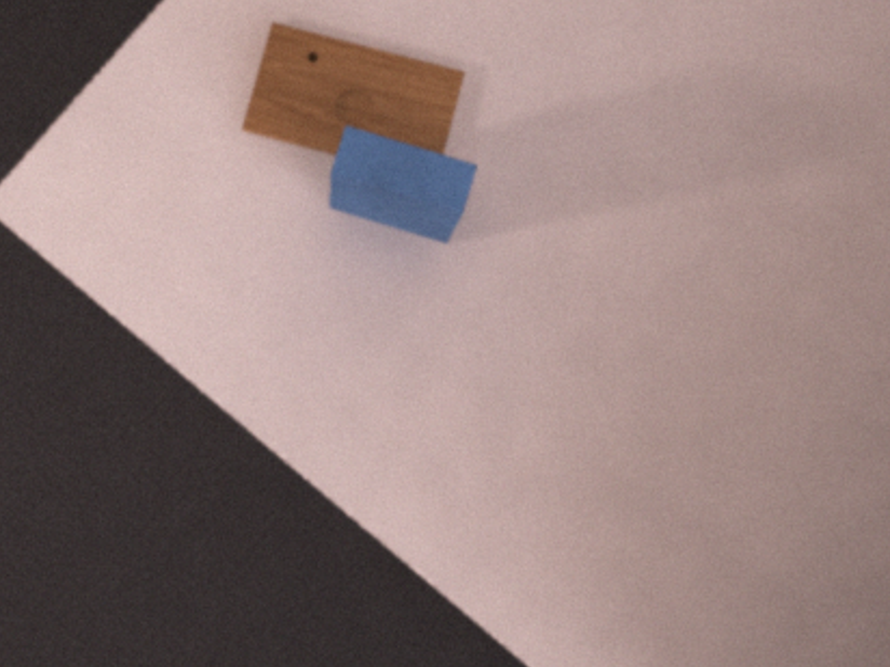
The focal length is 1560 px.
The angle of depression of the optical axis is 82°.
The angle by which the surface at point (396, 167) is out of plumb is 90°.
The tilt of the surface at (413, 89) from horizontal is 0°.
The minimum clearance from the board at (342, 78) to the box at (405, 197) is 0.7 cm.
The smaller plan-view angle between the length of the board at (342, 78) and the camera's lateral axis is 14°.
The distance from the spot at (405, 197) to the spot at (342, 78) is 16.6 cm.
